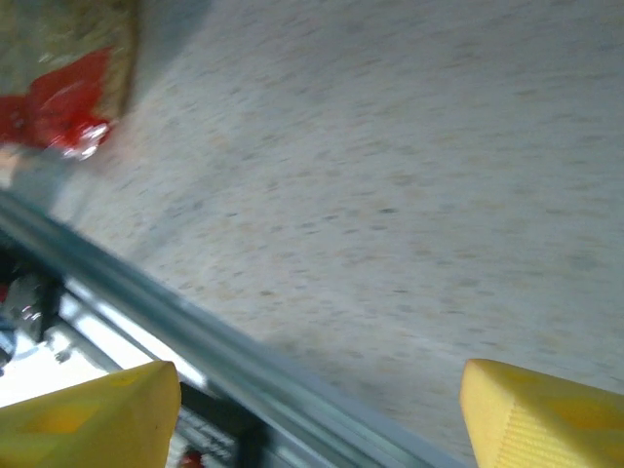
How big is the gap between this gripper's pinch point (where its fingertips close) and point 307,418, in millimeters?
134

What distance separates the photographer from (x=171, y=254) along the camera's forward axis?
257 millimetres

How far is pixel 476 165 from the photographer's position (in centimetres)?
15.8

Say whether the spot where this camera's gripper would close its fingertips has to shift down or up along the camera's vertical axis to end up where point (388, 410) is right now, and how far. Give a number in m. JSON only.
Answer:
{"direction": "down", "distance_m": 0.050}

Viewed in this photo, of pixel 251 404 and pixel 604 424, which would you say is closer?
pixel 604 424

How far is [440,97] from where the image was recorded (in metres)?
0.163

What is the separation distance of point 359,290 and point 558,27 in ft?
0.437

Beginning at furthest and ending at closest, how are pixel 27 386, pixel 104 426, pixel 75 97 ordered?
pixel 27 386, pixel 75 97, pixel 104 426

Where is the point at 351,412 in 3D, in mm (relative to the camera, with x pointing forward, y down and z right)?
(195, 90, 20)

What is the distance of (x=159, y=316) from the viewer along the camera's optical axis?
0.270 metres

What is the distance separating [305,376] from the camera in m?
0.208

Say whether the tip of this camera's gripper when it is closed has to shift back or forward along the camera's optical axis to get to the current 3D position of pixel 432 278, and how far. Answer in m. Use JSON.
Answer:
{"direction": "forward", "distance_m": 0.077}

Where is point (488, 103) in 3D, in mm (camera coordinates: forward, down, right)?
(154, -54, 71)

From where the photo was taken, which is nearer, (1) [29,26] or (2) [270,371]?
(2) [270,371]

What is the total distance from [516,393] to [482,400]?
0.013m

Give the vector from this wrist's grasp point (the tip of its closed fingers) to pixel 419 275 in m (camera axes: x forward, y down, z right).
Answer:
(0.080, -0.018, 0.047)

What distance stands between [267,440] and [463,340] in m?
0.134

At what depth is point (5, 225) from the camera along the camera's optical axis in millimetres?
384

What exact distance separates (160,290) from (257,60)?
0.165 meters

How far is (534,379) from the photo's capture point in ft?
0.252

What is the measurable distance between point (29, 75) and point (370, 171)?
252 mm

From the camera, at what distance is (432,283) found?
0.170m

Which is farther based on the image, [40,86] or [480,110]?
[40,86]

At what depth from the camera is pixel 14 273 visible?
1.183 ft

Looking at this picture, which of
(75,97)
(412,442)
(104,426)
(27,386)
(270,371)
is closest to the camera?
(104,426)

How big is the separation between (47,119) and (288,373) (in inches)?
8.74

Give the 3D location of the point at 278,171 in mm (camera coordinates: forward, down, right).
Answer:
(208, -36, -19)
